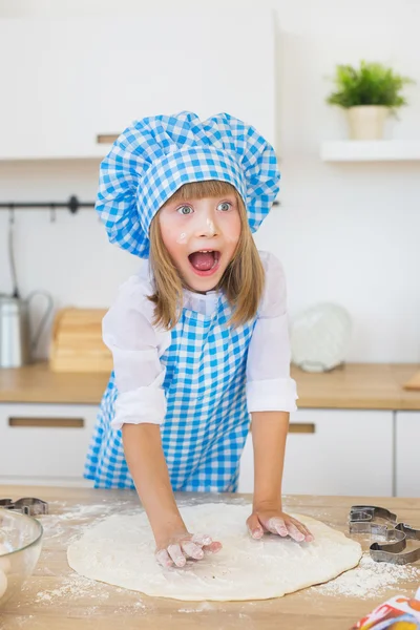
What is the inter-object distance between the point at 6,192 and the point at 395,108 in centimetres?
123

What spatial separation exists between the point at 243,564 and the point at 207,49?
1620mm

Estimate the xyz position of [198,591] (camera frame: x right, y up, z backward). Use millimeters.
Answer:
(-13, -320, -1021)

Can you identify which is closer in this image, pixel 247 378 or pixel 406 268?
pixel 247 378

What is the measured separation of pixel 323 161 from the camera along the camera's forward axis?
2.66 m

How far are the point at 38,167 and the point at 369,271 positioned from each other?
3.55ft

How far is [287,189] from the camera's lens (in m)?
2.69

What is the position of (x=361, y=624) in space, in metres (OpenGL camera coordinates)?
(0.15, -0.30, -0.85)

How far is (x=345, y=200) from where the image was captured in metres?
2.69

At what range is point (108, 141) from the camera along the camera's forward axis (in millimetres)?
2451

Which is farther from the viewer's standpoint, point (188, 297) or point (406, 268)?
point (406, 268)

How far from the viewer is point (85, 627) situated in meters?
0.93

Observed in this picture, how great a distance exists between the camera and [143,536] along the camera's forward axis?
48.4 inches

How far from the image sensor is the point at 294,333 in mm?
2514

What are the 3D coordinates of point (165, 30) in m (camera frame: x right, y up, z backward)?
(-0.12, 0.76, -2.38)

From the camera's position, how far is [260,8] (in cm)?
261

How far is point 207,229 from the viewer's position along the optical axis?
4.11ft

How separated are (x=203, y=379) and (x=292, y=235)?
1378 mm

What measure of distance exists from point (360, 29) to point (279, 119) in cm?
35

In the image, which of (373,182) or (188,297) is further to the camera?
(373,182)

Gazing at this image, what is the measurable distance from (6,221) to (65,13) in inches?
26.1
